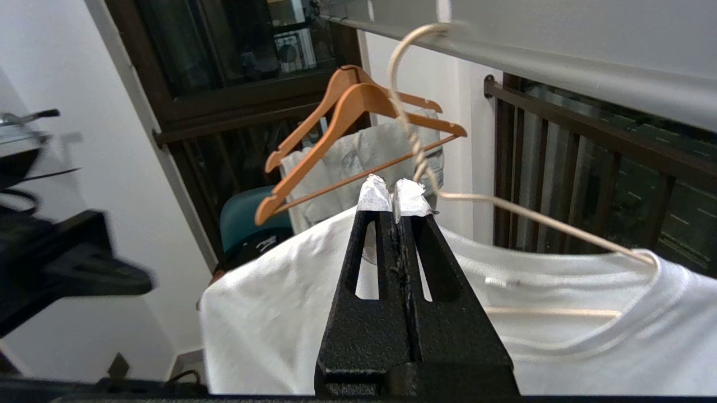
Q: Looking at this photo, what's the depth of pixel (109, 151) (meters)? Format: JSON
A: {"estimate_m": 1.35}
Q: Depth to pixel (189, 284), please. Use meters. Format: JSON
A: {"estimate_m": 1.59}
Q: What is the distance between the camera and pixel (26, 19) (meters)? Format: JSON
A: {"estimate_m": 1.17}
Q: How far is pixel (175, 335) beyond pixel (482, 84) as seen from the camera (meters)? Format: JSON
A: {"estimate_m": 0.35}
